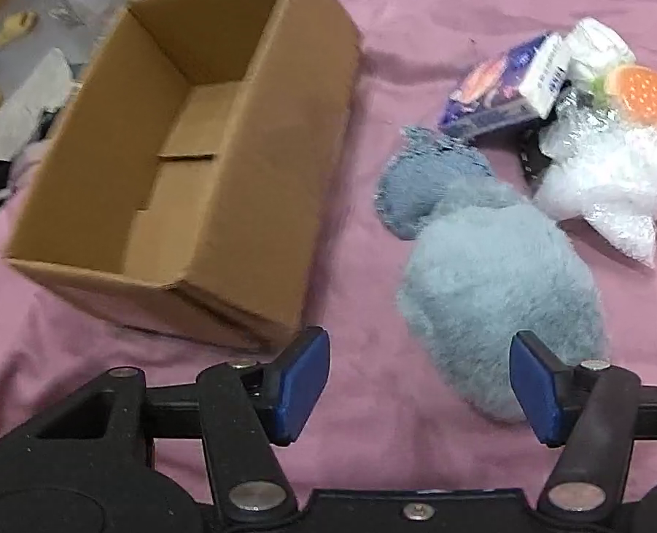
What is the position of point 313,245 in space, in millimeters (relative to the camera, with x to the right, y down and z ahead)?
(-8, -11, 281)

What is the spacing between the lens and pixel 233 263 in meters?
0.233

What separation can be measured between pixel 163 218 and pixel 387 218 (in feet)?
0.531

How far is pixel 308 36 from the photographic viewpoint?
0.274m

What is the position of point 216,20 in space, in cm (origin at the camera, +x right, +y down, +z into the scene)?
(-7.9, -16.1, 33.4)

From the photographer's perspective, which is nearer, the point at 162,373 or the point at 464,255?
the point at 464,255

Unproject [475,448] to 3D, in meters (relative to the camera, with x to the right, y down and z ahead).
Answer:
(0.062, 0.082, 0.225)

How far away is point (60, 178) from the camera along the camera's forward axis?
1.022 ft

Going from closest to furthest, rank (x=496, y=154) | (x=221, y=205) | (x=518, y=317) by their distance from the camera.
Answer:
(x=518, y=317), (x=221, y=205), (x=496, y=154)

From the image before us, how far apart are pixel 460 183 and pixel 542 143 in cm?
4.9

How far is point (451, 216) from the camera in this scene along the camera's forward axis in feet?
0.683

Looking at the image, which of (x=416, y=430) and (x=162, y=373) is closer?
(x=416, y=430)

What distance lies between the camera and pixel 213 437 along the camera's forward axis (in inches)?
2.98

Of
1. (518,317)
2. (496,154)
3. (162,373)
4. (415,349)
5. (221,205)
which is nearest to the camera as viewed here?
(518,317)

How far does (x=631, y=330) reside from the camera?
215mm

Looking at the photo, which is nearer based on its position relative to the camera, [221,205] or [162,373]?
[221,205]

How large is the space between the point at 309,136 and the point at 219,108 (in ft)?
0.444

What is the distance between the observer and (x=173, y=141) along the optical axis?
390 millimetres

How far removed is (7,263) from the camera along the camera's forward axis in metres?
0.275

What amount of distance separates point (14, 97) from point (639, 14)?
1682mm

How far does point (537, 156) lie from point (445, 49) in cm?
10.5

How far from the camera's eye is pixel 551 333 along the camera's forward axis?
0.561 feet

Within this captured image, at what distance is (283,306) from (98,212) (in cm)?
16.5
